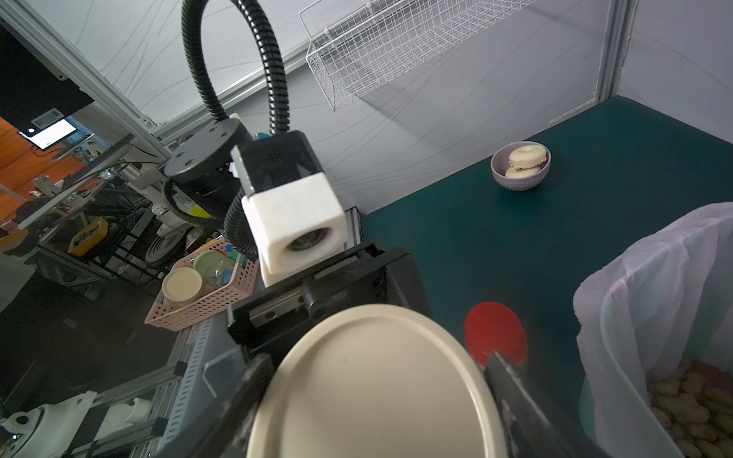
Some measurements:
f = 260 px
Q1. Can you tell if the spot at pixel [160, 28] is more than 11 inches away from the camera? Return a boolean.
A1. true

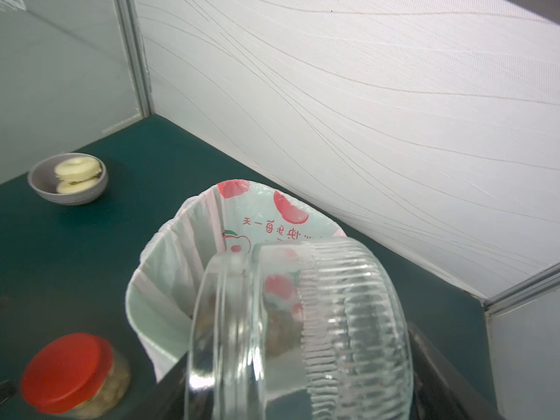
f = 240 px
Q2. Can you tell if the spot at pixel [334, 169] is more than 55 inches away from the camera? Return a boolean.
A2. false

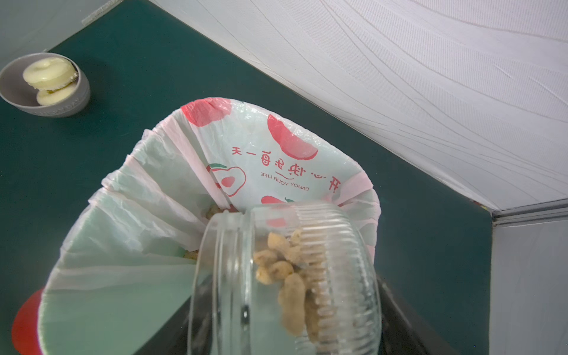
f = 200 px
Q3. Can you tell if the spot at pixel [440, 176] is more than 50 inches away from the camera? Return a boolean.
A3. false

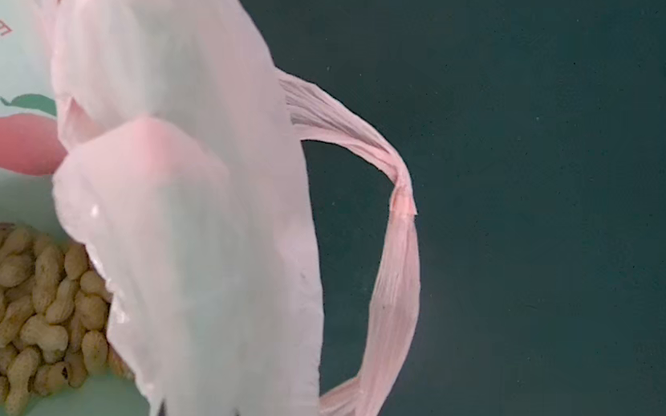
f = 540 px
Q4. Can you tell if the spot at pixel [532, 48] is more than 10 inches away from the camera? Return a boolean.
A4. true

